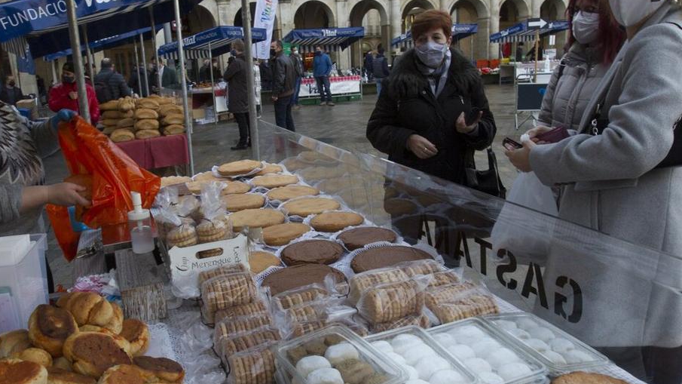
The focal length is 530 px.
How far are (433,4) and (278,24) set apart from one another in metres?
9.97

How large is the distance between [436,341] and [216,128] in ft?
43.3

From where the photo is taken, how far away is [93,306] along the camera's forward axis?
1402mm

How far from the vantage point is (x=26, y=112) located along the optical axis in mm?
11353

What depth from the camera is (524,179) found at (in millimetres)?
2543

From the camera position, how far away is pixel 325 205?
3.11 meters

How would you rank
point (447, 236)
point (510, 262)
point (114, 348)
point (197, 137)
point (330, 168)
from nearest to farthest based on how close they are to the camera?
point (114, 348)
point (510, 262)
point (447, 236)
point (330, 168)
point (197, 137)

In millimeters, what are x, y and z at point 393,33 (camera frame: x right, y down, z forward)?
(3060, -9263, 31037)

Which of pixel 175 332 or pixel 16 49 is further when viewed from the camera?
pixel 16 49

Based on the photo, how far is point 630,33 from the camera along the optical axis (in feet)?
6.56

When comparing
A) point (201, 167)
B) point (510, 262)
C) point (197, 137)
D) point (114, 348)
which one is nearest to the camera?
point (114, 348)

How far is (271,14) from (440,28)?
6.67m

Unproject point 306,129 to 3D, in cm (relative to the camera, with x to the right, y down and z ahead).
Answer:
(-85, -151, 1275)

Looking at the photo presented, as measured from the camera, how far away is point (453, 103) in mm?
3176

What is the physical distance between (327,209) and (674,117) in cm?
180

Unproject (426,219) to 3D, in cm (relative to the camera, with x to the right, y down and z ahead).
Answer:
(42, 14, 268)

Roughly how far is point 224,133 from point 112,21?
3.94 metres

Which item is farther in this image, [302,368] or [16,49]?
[16,49]

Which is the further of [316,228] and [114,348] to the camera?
[316,228]

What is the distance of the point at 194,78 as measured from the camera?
81.2ft

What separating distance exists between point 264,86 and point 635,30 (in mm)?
20346

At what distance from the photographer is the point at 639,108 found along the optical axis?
5.40ft

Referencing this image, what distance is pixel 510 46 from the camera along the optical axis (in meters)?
36.2
